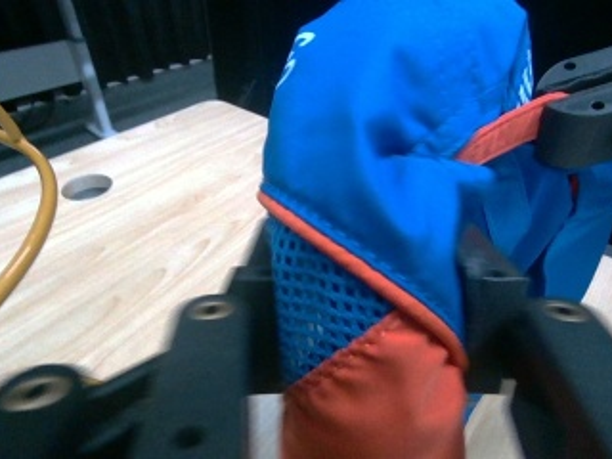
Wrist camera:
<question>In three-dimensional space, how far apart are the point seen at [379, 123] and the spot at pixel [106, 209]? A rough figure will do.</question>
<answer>402 millimetres.</answer>
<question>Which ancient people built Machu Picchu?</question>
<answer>Machu Picchu was built by the Inca in the 15th century.</answer>
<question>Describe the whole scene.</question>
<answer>A blue and red fabric item with mesh and straps fills the middle of the view, with dark gripper parts around it. Behind it is a light wood-grain tabletop with a round grey fitting, and a curved yellow cable or tube at the left. The background is dark, with a grey metal frame at the upper left.</answer>
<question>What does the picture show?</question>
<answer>A blue and red fabric item with a mesh panel is close to the camera, between dark gripper parts, above a light wooden table.</answer>
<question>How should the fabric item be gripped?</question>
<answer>Gently, by a thick fold, keeping loose straps clear.</answer>
